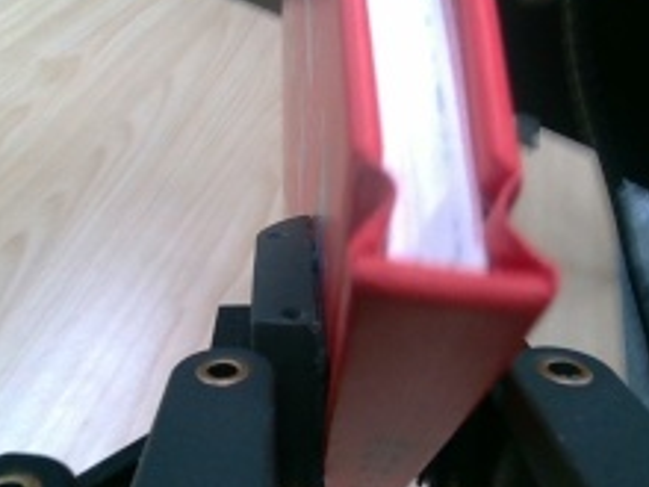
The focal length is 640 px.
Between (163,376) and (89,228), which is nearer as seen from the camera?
(163,376)

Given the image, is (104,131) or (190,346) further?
(104,131)

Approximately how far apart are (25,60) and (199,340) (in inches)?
9.77

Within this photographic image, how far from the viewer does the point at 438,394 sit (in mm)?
70

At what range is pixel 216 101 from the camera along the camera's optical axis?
46.4 cm

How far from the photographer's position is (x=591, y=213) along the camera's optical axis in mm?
511

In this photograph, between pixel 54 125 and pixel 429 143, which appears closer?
pixel 429 143

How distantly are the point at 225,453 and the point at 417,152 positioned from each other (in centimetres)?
3.5

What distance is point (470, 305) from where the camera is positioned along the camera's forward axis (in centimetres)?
5.6

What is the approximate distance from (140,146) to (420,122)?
0.37 metres

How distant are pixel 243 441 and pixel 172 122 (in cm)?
39.5

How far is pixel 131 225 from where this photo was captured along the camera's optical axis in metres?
0.36

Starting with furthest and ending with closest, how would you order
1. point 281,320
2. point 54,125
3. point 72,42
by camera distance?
point 72,42, point 54,125, point 281,320

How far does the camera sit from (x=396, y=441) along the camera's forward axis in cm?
8.1

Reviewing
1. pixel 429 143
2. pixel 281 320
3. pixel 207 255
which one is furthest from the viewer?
pixel 207 255

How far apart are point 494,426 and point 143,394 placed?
0.24 meters

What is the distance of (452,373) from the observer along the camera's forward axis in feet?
0.22

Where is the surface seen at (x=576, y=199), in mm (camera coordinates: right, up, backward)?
(199, 35, -519)

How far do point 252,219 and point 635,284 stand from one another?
0.933 ft

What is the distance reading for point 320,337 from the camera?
0.08 metres

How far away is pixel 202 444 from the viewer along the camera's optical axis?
6.3 cm

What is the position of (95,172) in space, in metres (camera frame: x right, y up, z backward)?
(-0.138, 0.043, -0.380)

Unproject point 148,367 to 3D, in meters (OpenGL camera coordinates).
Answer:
(-0.085, -0.060, -0.304)
